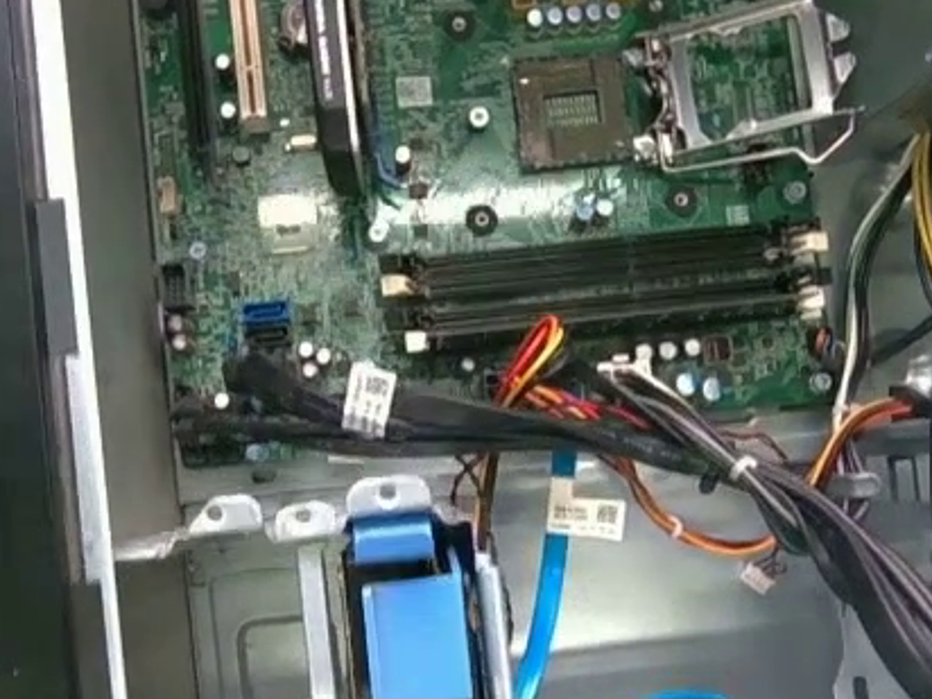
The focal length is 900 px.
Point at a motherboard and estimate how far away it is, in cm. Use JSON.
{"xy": [430, 100], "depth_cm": 33.3}
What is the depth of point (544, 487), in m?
0.34
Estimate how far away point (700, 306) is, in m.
0.30
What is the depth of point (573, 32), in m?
0.33
